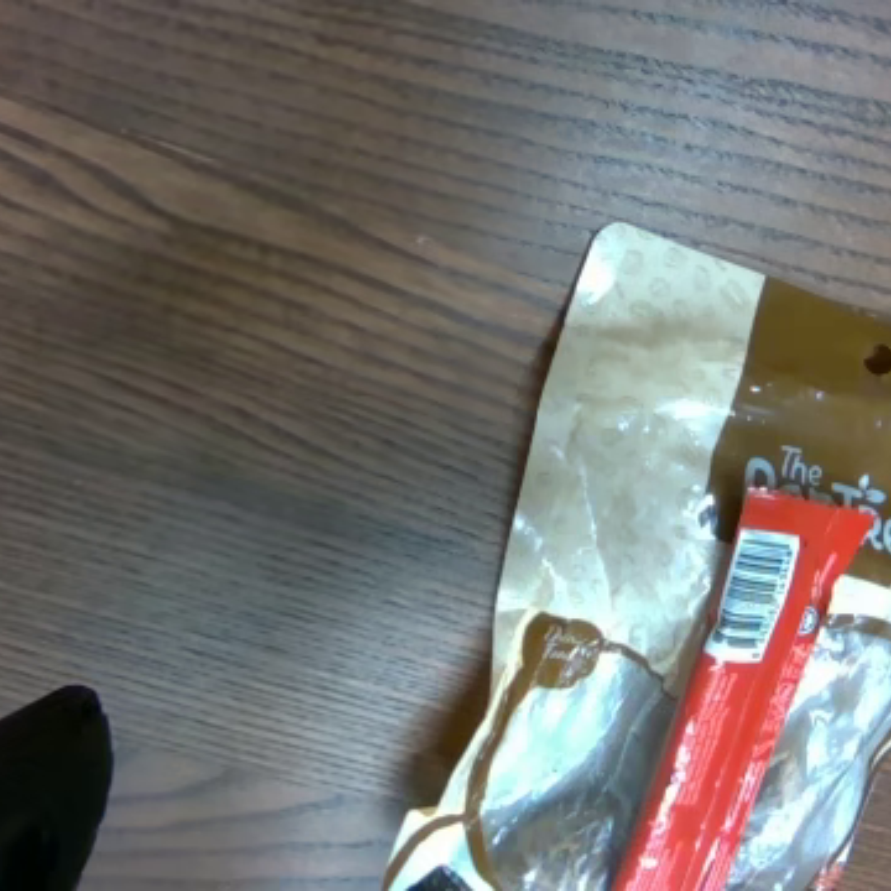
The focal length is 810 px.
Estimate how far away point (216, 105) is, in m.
0.18
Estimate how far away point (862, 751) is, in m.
0.23
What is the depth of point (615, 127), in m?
0.19
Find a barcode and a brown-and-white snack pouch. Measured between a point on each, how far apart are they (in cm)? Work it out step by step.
Barcode: pixel (768, 548), depth ≈ 19.0 cm
Brown-and-white snack pouch: pixel (728, 384), depth ≈ 19.9 cm
Offset across the image ≈ 4.0 cm
Depth offset = 19.9 - 19.0 = 0.9 cm
Total distance = sqrt(offset across the image^2 + depth offset^2) = sqrt(4.0^2 + 0.9^2) = 4.1 cm
